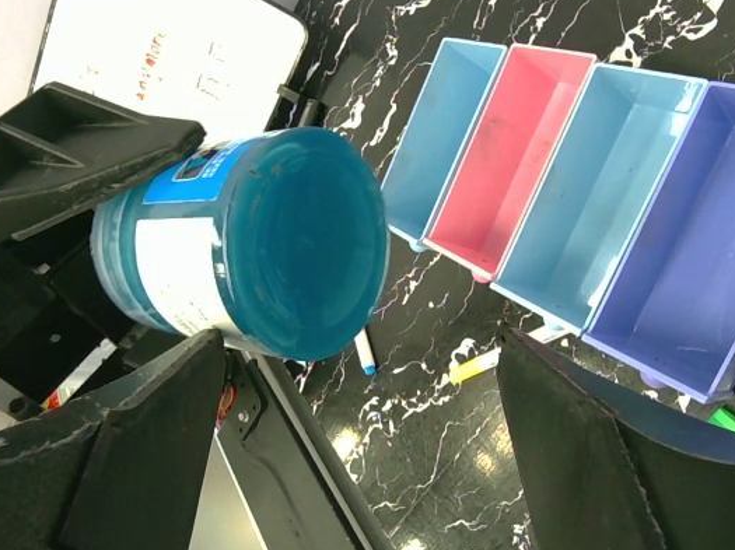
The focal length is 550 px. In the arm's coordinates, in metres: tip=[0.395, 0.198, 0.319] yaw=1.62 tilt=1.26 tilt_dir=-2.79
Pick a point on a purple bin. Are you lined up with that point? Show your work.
Purple bin: at (707, 268)
Spot straight below the gripper: (678, 382)
Gap right in the picture ≈ 0.031 m
Gap up in the picture ≈ 0.072 m
Picture right, in the arm's axes = (cos(yaw), sin(yaw)) = (cos(1.62), sin(1.62)) = (-0.049, 0.999)
Picture up, in the arm's axes = (-sin(yaw), cos(yaw)) = (-0.999, -0.049)
Move = gap right × picture right + gap up × picture up = 0.031 × (-0.049, 0.999) + 0.072 × (-0.999, -0.049) = (-0.073, 0.027) m
Target = tip + move = (0.395, 0.198) + (-0.073, 0.027) = (0.322, 0.225) m
Length of the move = √((-0.073)² + 0.027²) = 0.078 m
Lined up (within 0.02 m)? 0.078 ≥ 0.02, so no
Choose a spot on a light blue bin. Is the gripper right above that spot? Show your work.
Light blue bin: at (633, 115)
Spot straight below the gripper: (678, 382)
Gap right in the picture ≈ 0.002 m
Gap up in the picture ≈ 0.194 m
Picture right, in the arm's axes = (cos(yaw), sin(yaw)) = (cos(1.62), sin(1.62)) = (-0.049, 0.999)
Picture up, in the arm's axes = (-sin(yaw), cos(yaw)) = (-0.999, -0.049)
Move = gap right × picture right + gap up × picture up = 0.002 × (-0.049, 0.999) + 0.194 × (-0.999, -0.049) = (-0.194, -0.008) m
Target = tip + move = (0.395, 0.198) + (-0.194, -0.008) = (0.201, 0.190) m
Length of the move = √((-0.194)² + (-0.008)²) = 0.194 m
Lined up (within 0.02 m)? 0.194 ≥ 0.02, so no
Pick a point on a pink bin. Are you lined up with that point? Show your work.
Pink bin: at (539, 86)
Spot straight below the gripper: (678, 382)
Gap right in the picture ≈ -0.058 m
Gap up in the picture ≈ 0.235 m
Picture right, in the arm's axes = (cos(yaw), sin(yaw)) = (cos(1.62), sin(1.62)) = (-0.049, 0.999)
Picture up, in the arm's axes = (-sin(yaw), cos(yaw)) = (-0.999, -0.049)
Move = gap right × picture right + gap up × picture up = -0.058 × (-0.049, 0.999) + 0.235 × (-0.999, -0.049) = (-0.232, -0.069) m
Target = tip + move = (0.395, 0.198) + (-0.232, -0.069) = (0.163, 0.129) m
Length of the move = √((-0.232)² + (-0.069)²) = 0.242 m
Lined up (within 0.02 m)? 0.242 ≥ 0.02, so no
